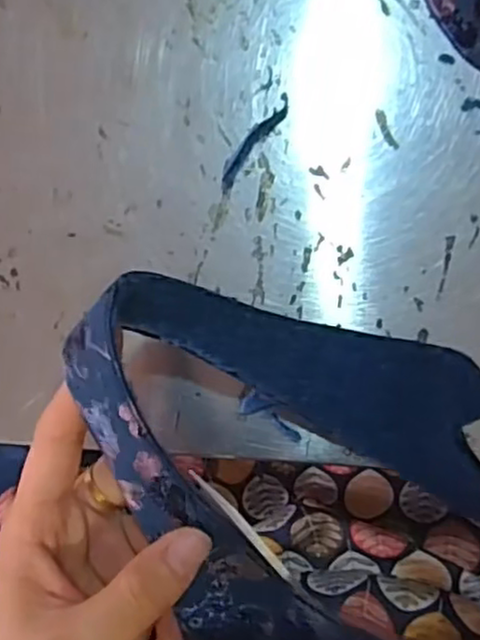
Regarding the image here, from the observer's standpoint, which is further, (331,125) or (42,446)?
(331,125)

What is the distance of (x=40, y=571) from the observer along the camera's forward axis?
22.1 centimetres

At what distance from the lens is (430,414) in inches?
10.70

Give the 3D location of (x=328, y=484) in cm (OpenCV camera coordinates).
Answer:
(6.7, 12.7, 52.4)

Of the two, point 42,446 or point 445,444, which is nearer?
point 42,446

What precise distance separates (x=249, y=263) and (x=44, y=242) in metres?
0.093

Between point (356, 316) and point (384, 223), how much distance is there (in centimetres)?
4.1

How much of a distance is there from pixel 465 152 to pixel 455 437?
0.394 ft

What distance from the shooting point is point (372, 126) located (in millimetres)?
306

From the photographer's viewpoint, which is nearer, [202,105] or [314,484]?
[202,105]

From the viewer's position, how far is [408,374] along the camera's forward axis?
0.272m

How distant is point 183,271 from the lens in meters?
0.307

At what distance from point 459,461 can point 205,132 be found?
0.173 m

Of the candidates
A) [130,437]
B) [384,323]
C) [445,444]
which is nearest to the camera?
[130,437]

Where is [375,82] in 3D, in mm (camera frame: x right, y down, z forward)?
(56, -98, 307)

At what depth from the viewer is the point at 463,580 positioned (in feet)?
1.340

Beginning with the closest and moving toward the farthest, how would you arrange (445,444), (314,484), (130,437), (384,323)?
1. (130,437)
2. (445,444)
3. (384,323)
4. (314,484)

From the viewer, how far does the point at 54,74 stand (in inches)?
12.41

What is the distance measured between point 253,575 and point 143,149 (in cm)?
18.8

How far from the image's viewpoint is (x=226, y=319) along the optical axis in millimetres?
275

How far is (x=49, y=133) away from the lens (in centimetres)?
31.4

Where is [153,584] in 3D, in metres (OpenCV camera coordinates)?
(-0.027, 0.083, 0.207)

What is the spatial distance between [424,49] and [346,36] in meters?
0.032
